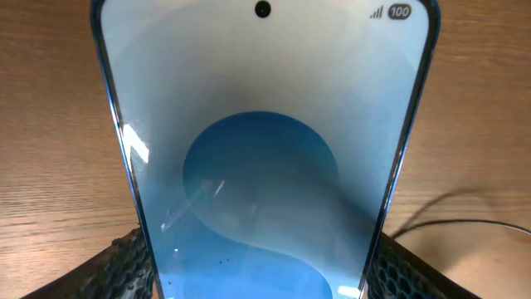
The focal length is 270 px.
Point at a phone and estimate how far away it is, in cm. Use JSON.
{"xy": [264, 90], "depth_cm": 6.3}
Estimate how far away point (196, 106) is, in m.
0.065
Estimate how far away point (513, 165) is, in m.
0.299
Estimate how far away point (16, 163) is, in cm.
21.0
